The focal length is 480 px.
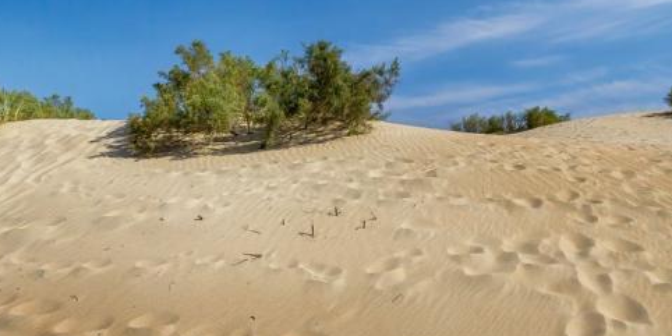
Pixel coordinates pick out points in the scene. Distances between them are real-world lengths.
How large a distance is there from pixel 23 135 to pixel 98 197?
4251 millimetres

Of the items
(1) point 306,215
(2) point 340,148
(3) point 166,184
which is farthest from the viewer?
(2) point 340,148

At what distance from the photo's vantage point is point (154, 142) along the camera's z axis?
734 centimetres

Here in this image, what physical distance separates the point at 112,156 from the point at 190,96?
153cm

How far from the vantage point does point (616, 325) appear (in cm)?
241

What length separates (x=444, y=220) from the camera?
402 centimetres

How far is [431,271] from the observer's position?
3157 millimetres

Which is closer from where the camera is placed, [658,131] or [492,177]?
[492,177]

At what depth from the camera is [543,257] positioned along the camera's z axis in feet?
10.6

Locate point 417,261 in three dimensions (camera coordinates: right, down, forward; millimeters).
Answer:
(562, 652, 3319)

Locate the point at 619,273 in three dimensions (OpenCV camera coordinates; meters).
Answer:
(1.69, 0.64, 2.93)

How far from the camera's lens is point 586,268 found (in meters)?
3.03

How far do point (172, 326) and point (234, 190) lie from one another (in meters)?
2.73

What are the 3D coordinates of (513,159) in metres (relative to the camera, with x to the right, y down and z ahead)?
(2.14, -0.10, 5.90)

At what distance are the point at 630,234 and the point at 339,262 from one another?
6.93ft

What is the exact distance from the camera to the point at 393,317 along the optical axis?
2.64m

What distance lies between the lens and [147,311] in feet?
9.35

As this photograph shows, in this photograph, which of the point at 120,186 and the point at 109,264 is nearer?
the point at 109,264

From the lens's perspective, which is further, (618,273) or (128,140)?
(128,140)

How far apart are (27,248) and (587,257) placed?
4.45m

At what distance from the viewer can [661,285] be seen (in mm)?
2778

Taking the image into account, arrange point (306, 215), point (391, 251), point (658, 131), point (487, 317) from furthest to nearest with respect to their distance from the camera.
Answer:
point (658, 131) → point (306, 215) → point (391, 251) → point (487, 317)

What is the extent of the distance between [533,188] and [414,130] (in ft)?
12.3
